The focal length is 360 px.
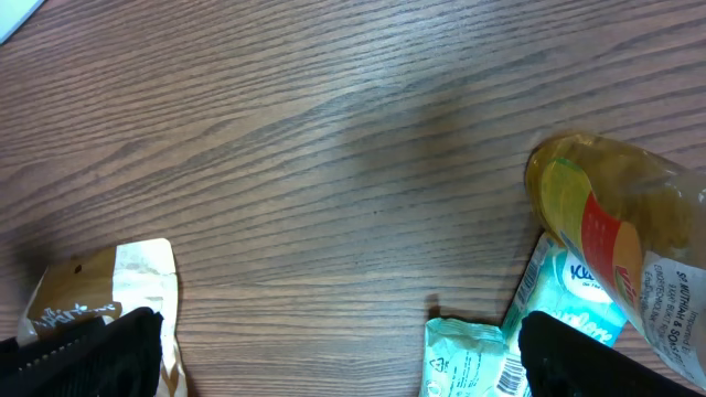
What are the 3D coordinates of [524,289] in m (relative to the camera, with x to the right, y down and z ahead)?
(0.106, 0.056, 0.215)

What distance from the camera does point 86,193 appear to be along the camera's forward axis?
27.3 centimetres

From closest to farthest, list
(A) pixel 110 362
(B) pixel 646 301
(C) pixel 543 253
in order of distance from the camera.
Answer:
(A) pixel 110 362 < (B) pixel 646 301 < (C) pixel 543 253

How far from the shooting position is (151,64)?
0.23 meters

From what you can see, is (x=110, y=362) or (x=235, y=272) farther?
(x=235, y=272)

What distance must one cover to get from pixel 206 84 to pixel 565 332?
0.747 ft

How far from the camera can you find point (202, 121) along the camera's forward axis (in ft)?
0.77

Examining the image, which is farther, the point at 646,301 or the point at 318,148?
the point at 318,148

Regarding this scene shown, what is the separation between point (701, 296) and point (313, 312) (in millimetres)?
222

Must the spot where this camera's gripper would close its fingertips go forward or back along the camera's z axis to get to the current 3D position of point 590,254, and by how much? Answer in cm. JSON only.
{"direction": "forward", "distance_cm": 3.5}

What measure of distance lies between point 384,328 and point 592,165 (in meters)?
0.17

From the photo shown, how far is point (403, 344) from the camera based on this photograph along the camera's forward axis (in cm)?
25.9

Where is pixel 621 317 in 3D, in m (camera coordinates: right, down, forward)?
(0.147, 0.065, 0.192)

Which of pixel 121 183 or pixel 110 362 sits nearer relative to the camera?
pixel 110 362

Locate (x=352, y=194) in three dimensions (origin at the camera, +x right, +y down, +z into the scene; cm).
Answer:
(0.2, -0.2, 23.1)

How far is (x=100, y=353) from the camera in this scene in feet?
0.24

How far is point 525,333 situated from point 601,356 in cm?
2.6

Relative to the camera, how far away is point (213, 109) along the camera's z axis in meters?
0.23

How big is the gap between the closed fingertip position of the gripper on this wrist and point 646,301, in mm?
81

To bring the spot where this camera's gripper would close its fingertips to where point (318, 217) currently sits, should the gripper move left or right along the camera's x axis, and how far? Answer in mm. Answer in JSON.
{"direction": "left", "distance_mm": 21}

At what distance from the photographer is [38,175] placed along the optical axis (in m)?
0.28

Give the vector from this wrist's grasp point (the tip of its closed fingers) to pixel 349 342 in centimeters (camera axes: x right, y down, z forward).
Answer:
(0.0, 7.4, 17.3)

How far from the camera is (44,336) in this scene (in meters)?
0.27

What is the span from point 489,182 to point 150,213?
9.42 inches

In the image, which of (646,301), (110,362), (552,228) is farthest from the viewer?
(552,228)

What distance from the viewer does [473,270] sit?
0.757ft

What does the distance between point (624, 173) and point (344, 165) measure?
14.3cm
